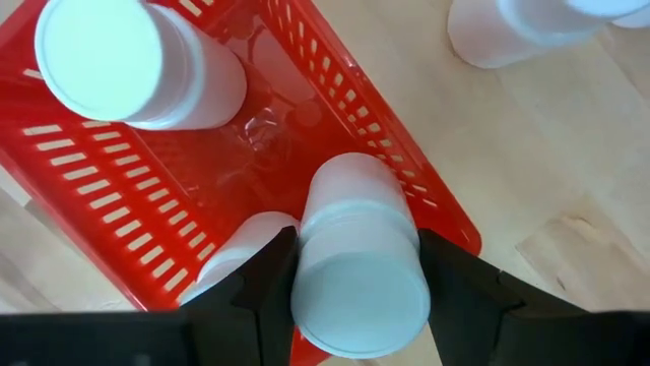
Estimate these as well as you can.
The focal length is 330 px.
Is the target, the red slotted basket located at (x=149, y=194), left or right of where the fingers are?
left
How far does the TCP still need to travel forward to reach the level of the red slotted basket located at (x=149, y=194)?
about 45 mm
